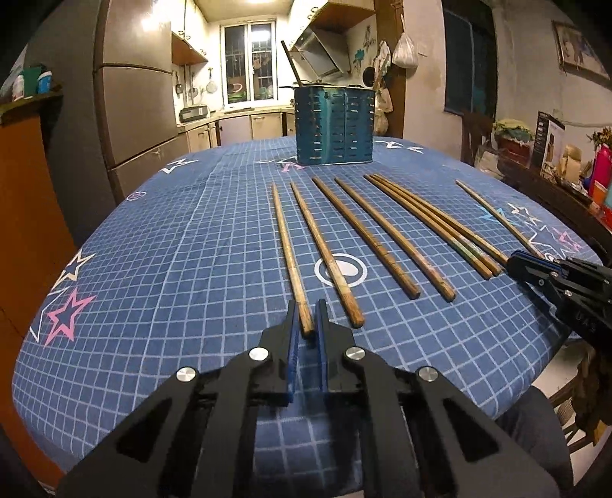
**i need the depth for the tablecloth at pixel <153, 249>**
191 mm

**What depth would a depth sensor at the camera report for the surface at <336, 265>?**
161 mm

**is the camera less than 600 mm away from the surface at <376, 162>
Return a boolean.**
true

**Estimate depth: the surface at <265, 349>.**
77 mm

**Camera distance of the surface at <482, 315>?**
117 mm

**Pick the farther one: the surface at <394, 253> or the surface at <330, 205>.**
the surface at <330, 205>

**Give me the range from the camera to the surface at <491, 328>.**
108 mm

